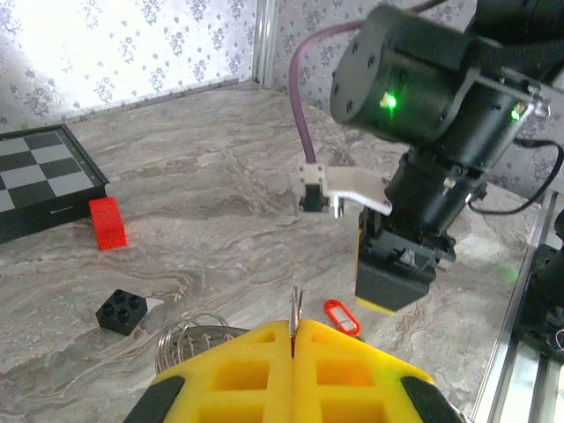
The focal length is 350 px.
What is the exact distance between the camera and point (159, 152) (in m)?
0.567

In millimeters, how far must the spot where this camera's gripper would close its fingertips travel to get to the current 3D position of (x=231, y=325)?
264

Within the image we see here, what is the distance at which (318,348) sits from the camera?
2.89 inches

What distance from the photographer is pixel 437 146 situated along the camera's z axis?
224 millimetres

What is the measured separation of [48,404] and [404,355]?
30.9 centimetres

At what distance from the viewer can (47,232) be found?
400 mm

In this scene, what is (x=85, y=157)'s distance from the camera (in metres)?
0.457

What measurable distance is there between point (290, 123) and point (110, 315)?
0.525 m

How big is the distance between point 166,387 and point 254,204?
43.6 centimetres

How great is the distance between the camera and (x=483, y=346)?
359 millimetres

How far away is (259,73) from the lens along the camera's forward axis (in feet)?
3.132

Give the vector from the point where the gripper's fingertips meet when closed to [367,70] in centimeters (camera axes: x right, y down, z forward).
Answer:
(4.4, -11.4, 10.0)

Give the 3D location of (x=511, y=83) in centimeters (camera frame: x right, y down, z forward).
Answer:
(13.0, -7.4, 19.7)

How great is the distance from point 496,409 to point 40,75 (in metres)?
0.764

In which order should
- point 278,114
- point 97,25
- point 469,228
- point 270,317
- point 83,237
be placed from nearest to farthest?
point 270,317 < point 83,237 < point 469,228 < point 97,25 < point 278,114

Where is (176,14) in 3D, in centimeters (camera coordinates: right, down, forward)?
(-22.4, -40.4, 70.1)

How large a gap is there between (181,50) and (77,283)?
1.906 feet

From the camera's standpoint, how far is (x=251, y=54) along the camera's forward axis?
920 mm

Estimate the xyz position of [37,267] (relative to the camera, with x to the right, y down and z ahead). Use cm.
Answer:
(-26.2, 5.8, 36.0)

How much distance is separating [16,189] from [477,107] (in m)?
0.463

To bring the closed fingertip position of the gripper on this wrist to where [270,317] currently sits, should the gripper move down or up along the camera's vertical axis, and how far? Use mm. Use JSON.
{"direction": "down", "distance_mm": 72}

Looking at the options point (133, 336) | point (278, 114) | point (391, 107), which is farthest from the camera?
point (278, 114)

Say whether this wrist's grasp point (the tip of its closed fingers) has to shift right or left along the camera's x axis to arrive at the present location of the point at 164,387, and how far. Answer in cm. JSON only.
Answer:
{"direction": "left", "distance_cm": 2.3}

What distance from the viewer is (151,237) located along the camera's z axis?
41.7 centimetres

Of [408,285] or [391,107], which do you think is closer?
[391,107]

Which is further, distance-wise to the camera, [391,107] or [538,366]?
[538,366]

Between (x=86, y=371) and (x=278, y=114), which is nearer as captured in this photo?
(x=86, y=371)
